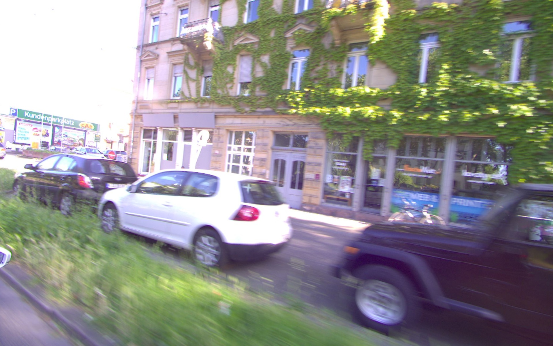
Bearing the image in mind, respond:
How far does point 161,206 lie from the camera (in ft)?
15.7

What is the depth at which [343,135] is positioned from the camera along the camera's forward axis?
11.6m

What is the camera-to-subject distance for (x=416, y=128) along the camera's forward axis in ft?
33.5

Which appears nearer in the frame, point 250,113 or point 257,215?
point 257,215

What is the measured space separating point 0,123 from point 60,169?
3665 cm

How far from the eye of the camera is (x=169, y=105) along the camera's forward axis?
1714 centimetres

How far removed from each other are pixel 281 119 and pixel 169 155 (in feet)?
36.1

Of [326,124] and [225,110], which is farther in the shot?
[225,110]

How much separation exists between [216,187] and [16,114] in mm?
42468

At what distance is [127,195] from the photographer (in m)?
5.33

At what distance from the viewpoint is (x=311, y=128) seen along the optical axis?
12432 millimetres

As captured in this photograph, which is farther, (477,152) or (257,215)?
(477,152)

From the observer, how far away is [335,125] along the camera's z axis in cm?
1176

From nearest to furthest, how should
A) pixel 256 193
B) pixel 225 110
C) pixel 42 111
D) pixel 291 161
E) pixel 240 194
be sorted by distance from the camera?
pixel 240 194 < pixel 256 193 < pixel 291 161 < pixel 225 110 < pixel 42 111

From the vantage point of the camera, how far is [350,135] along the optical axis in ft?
37.7

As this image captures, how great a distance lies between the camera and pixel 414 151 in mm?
16756

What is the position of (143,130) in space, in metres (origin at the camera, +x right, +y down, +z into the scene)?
(-8.90, -3.18, 18.82)

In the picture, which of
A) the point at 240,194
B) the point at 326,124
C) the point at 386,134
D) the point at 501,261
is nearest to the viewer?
the point at 501,261

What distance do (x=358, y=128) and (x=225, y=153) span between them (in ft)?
23.5

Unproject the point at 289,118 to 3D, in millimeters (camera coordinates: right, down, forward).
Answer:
(562, -2746, 13062)

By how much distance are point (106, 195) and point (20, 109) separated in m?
40.4

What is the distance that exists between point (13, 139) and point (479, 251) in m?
46.0

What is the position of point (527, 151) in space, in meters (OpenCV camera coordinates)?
(7.60, -0.86, 8.65)
